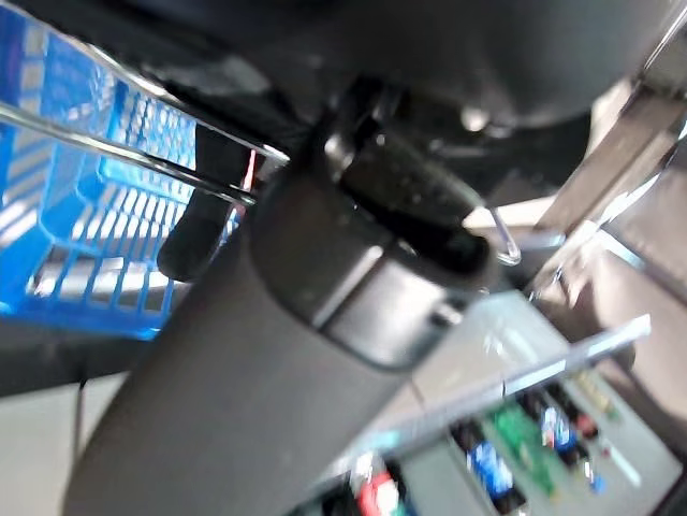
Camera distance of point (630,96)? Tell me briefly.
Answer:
Seen from the camera, point (630,96) lies at a depth of 1.056 metres.
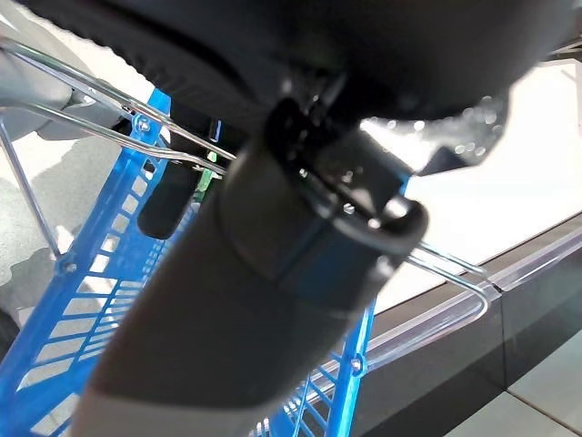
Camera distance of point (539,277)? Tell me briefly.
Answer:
Seen from the camera, point (539,277) lies at a depth of 0.737 metres.
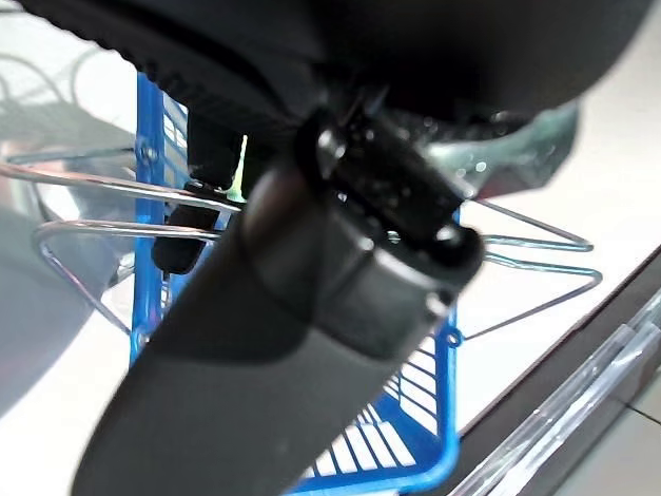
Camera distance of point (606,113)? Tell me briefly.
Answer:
Seen from the camera, point (606,113) lies at a depth of 0.900 metres.
